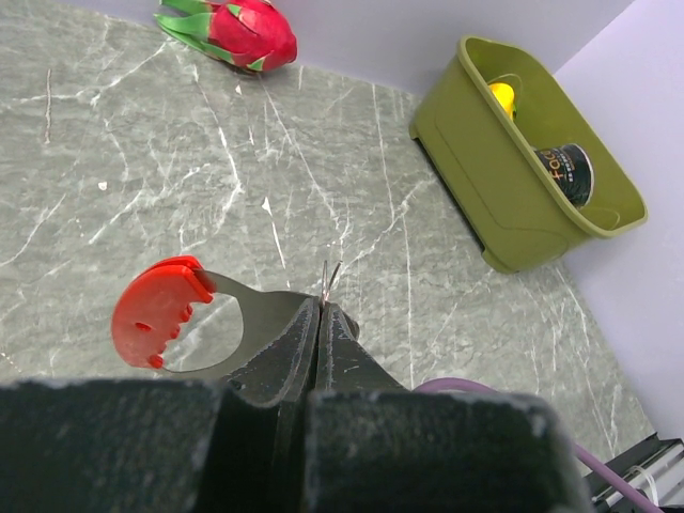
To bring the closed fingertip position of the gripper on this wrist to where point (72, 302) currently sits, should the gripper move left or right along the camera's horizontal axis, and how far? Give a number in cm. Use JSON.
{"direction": "left", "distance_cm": 22.6}

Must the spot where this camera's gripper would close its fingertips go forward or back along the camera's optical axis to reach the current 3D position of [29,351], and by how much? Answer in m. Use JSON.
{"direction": "forward", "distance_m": 0.179}

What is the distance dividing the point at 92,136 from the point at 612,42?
884 millimetres

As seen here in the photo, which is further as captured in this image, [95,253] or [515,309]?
[515,309]

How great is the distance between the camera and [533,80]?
78.9 centimetres

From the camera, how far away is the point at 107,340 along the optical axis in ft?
1.175

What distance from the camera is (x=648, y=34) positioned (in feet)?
2.389

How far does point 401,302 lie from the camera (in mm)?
546

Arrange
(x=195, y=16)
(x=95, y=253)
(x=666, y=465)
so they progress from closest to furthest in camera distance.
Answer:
(x=95, y=253) < (x=195, y=16) < (x=666, y=465)

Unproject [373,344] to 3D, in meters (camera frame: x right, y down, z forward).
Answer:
(0.039, 0.101, 0.494)

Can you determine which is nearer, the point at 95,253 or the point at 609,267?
the point at 95,253

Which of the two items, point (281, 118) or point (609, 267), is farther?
point (609, 267)

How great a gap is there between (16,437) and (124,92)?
1.825 ft

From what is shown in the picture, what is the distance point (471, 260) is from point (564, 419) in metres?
0.265

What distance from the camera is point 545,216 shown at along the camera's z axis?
0.572m

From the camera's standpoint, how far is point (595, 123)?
2.631 ft

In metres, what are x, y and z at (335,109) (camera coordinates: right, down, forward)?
(-0.009, -0.243, 0.677)

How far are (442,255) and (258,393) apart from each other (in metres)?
0.589

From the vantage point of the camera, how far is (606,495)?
1.848 ft

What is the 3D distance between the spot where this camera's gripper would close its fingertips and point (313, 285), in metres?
0.344

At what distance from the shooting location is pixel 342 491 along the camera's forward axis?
1.15 inches

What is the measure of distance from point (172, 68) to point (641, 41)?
792mm

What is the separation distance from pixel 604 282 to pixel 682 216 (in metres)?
0.170

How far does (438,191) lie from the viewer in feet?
2.332

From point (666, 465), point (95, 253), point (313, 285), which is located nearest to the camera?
point (95, 253)

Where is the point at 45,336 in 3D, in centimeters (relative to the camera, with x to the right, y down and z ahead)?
(-24.1, 6.3, 33.8)

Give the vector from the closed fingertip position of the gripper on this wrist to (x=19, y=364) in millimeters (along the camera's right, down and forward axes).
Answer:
(-243, 64, 171)
